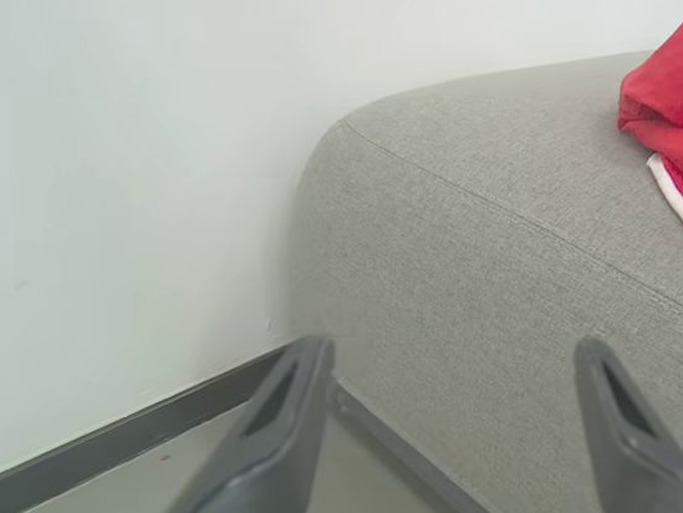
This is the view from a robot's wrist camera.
Estimate the distance from the camera to pixel (187,54). (in cm)

50.8 cm from the camera.

Estimate the distance from the camera to pixel (203,76). (in cm)

52.3 cm from the camera.

Estimate the distance from the camera to pixel (61,448). (in cm)

57.6 cm from the camera.

Estimate the distance from the camera to pixel (316,192). (in cm)

52.1 cm from the camera.

Estimate the distance from the camera to pixel (243,11). (in cm)

52.1 cm from the camera.

